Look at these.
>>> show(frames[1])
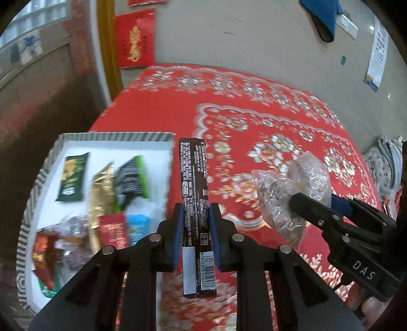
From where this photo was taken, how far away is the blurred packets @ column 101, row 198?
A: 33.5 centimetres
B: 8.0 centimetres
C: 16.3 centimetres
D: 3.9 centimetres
C
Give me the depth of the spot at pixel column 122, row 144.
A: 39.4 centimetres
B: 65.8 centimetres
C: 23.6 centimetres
C
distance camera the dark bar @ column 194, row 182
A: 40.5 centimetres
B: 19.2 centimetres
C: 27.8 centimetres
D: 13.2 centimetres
D
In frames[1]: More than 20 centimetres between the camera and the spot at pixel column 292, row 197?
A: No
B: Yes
A
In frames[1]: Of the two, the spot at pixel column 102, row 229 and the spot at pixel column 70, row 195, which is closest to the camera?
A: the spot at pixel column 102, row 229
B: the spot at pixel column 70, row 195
A
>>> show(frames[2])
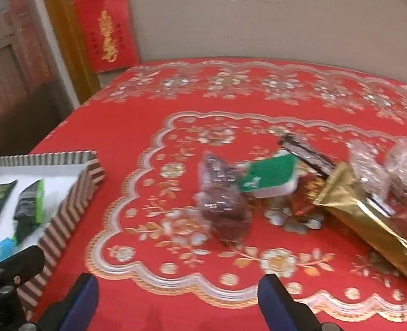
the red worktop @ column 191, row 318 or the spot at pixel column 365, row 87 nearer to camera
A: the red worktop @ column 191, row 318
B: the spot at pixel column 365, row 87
A
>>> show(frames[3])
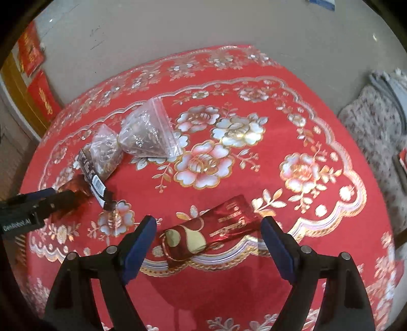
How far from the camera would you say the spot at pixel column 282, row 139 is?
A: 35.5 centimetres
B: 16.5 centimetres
B
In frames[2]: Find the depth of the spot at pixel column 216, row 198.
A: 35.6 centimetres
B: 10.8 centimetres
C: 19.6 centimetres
C
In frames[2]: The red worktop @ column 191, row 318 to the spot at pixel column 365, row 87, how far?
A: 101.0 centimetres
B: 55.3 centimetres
B
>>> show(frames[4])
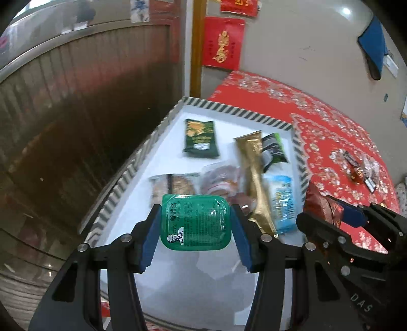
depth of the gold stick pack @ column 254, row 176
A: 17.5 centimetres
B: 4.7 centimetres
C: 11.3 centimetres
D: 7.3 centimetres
A
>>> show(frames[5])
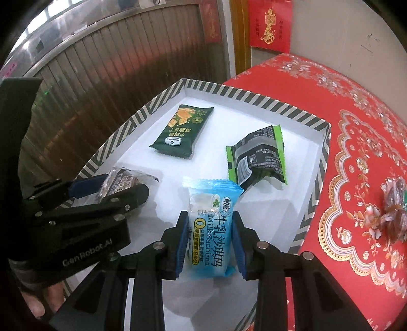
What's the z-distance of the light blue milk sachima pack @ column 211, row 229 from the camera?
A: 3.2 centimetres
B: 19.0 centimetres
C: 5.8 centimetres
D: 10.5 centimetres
D
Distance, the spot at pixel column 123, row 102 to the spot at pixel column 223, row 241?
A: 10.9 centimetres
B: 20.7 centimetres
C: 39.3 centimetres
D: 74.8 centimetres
C
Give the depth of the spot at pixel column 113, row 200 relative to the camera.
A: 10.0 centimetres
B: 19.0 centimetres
A
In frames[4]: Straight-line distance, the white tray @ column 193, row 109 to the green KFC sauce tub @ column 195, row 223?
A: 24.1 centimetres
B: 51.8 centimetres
A
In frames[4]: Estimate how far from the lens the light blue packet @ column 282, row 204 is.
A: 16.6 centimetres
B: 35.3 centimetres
A
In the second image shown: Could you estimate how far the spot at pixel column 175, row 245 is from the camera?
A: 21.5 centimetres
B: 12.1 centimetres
A
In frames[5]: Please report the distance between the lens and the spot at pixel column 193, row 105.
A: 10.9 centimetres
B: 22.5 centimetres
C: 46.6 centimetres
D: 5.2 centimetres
B
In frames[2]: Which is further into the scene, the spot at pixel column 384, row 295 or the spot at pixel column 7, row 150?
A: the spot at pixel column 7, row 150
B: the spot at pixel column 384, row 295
A
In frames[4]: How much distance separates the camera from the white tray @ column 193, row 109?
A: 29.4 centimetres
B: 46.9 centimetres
A
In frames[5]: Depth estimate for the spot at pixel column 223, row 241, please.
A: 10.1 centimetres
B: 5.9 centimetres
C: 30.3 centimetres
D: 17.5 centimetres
A
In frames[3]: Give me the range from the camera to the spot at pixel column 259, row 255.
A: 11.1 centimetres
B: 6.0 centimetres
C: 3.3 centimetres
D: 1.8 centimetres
A
